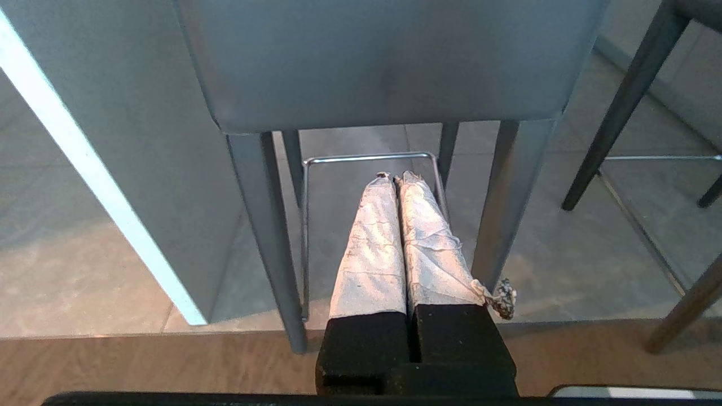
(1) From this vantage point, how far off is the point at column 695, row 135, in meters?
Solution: Around 1.31 m.
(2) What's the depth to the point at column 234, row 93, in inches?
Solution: The point at column 234, row 93 sits about 14 in away.
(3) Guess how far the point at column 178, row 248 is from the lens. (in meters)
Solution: The point at column 178, row 248 sits about 0.69 m away.
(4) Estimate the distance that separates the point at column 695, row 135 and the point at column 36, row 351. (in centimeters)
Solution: 205 cm
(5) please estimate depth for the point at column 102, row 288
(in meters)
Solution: The camera is 0.89 m from the point at column 102, row 288.
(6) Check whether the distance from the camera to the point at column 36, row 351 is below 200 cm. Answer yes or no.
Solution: yes
